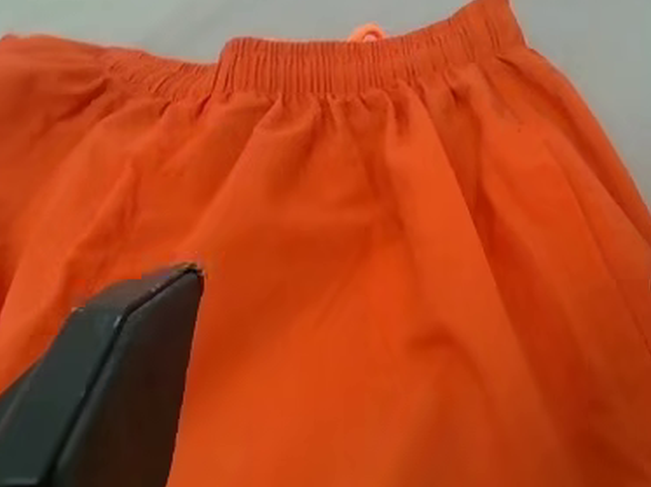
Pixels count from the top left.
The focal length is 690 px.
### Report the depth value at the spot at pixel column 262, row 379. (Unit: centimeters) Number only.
20.8

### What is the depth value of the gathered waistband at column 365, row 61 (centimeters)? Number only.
27.1

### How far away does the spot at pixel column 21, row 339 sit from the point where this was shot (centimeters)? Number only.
21.8

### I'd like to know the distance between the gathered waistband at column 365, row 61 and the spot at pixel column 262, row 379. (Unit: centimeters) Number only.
13.4

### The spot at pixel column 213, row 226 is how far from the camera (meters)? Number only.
0.227

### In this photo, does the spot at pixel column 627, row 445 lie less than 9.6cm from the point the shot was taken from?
no

